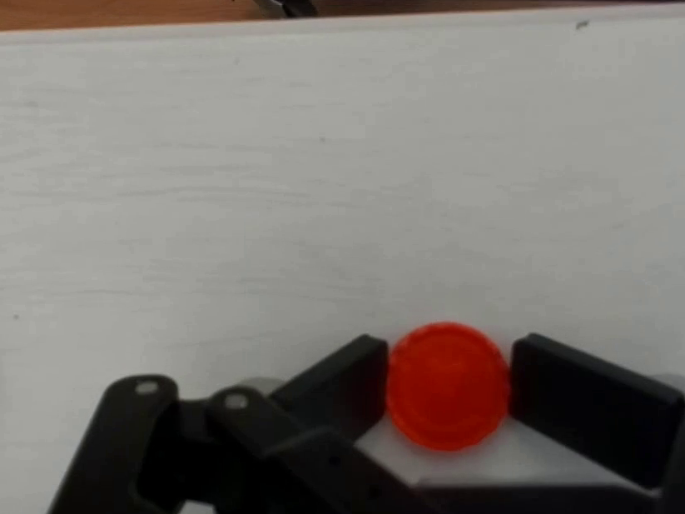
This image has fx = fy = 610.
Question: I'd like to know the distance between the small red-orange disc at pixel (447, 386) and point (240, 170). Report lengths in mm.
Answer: 76

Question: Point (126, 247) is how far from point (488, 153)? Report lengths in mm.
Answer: 96

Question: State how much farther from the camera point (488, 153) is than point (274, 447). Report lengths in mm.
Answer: 56

